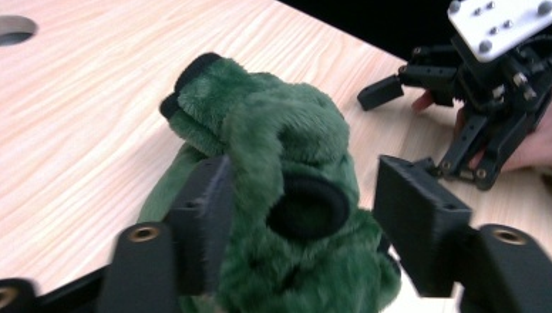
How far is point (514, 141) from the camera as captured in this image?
0.21 meters

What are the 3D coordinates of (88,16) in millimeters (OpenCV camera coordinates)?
(-194, -146, 318)

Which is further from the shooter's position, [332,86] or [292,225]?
[332,86]

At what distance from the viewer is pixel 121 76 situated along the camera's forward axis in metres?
0.28

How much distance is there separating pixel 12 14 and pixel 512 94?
43.8 centimetres

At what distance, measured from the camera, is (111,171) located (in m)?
0.22

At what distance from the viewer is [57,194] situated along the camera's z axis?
202 mm

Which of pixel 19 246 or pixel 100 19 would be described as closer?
pixel 19 246

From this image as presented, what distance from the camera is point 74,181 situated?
21.0 cm

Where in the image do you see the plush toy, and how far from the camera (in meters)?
[275, 131], 0.138 meters

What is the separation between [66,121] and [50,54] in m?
0.09

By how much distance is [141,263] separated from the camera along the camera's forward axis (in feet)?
0.18

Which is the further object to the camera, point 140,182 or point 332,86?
point 332,86

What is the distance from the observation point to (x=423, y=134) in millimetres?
302

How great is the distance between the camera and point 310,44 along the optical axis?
1.175 ft

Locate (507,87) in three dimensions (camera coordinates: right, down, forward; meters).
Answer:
(0.158, -0.047, 0.209)

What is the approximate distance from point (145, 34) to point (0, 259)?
0.23 m

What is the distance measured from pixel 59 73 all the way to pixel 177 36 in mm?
116
